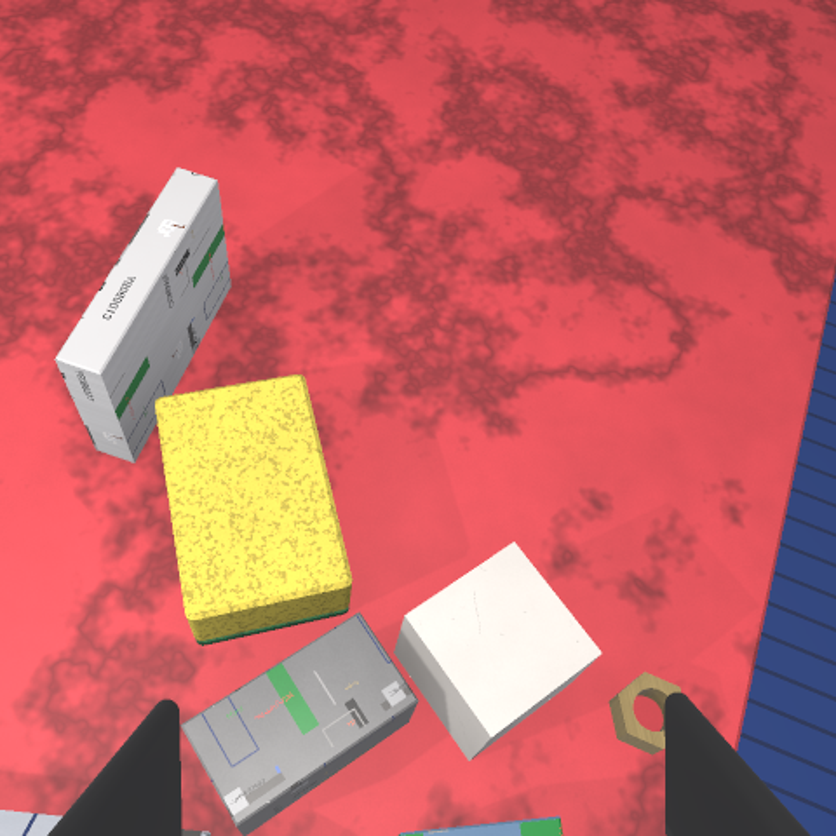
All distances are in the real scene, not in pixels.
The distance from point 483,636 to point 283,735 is 0.077 metres.
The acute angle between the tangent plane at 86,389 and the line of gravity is 0 deg.
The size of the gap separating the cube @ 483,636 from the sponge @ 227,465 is 0.025 metres.
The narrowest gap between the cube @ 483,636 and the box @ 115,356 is 0.140 metres.
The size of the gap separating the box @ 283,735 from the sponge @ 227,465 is 0.012 metres.
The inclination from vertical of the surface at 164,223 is 90 deg.
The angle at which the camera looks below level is 60 deg.
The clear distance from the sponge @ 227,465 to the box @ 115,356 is 0.008 metres.
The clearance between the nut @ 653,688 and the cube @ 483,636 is 0.017 metres.
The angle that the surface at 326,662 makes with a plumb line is 90 deg.
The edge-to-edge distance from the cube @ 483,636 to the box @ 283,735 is 0.011 metres.
